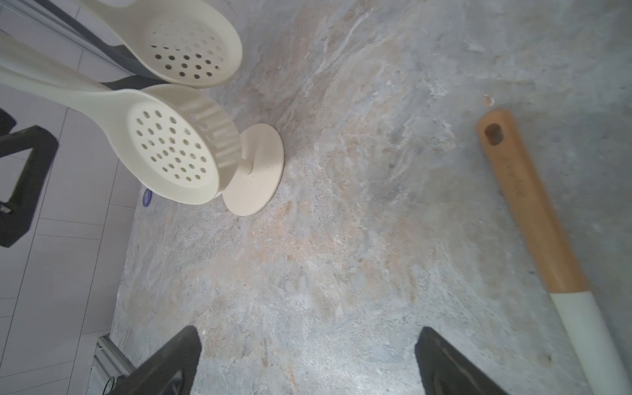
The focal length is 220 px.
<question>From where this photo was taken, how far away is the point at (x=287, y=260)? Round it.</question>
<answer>Approximately 28 cm.</answer>
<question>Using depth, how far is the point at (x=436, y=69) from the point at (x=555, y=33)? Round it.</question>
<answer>Looks like 8 cm.</answer>
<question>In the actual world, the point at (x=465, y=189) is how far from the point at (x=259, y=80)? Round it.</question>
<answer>Around 36 cm.</answer>
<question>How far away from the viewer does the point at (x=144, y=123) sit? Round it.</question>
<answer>The point at (x=144, y=123) sits about 20 cm away.</answer>
